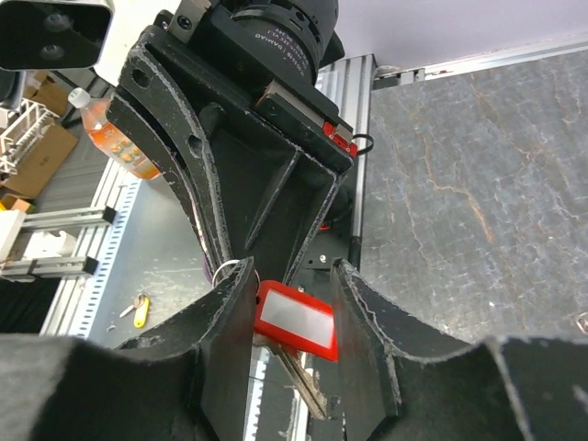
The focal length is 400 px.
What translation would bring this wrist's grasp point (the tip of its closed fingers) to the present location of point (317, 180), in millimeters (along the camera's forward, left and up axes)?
(32, -11, 36)

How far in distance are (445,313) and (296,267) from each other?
364mm

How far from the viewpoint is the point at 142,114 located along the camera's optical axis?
0.553ft

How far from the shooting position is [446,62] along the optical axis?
700 mm

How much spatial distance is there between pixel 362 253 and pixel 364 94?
0.293 meters

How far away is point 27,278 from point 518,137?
90.9cm

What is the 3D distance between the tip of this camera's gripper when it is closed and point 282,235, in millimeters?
26

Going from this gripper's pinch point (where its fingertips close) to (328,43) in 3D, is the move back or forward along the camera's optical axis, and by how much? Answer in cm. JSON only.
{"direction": "forward", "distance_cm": 9.3}

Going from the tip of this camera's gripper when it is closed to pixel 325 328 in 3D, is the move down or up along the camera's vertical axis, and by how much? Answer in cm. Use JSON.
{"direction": "down", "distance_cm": 2.3}

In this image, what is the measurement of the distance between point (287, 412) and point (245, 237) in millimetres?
402

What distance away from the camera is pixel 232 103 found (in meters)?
0.161

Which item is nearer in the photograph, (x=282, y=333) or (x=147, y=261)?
(x=282, y=333)

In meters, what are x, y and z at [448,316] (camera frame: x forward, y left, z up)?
(0.468, -0.184, -0.114)

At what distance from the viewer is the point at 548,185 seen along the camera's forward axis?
0.491 m

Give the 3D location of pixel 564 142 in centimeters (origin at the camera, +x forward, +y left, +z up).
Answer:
(50.6, -35.0, 10.0)

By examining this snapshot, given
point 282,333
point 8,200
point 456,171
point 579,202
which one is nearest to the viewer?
point 282,333

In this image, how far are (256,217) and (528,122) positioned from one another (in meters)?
0.520

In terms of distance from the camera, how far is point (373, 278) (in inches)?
20.74

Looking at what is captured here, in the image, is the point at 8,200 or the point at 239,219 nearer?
the point at 239,219

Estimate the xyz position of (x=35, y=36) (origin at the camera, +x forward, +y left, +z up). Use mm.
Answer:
(159, 103, 74)

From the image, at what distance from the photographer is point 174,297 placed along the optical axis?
64.2cm

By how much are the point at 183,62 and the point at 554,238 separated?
1.550 ft

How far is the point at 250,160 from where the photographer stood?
0.176m

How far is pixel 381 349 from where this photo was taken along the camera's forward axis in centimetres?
6.7

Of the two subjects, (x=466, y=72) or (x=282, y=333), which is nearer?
(x=282, y=333)

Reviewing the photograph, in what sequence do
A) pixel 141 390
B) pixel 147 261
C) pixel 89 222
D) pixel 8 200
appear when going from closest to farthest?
pixel 141 390 < pixel 147 261 < pixel 89 222 < pixel 8 200

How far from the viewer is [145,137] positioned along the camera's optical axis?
6.87 inches
